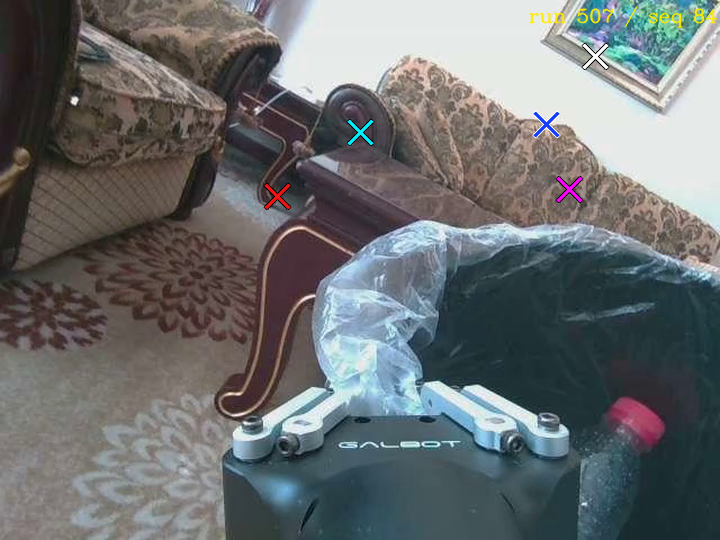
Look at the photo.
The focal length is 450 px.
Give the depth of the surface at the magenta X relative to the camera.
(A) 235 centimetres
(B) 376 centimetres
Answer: A
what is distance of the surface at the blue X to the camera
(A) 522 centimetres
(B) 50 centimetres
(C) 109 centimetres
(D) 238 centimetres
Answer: D
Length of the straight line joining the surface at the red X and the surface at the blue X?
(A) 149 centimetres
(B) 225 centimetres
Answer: A
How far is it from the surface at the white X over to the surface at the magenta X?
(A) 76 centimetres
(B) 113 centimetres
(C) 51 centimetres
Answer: A
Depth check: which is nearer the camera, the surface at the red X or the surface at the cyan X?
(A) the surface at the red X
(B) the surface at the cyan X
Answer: B
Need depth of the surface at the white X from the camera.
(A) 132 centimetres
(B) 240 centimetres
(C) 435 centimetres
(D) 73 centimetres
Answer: B
